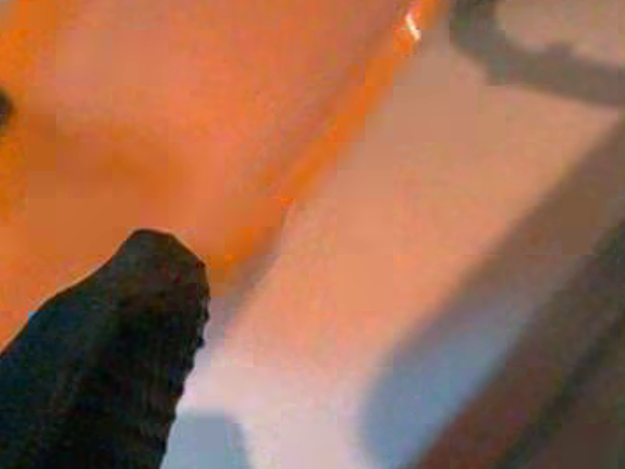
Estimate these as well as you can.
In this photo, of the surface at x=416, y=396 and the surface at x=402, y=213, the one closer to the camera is the surface at x=416, y=396.
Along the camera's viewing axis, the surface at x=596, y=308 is 176mm out.
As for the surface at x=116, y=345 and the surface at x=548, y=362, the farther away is the surface at x=548, y=362.
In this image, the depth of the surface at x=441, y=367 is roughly 181mm.
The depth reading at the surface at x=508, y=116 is 278mm.
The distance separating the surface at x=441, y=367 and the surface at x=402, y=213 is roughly 83mm.
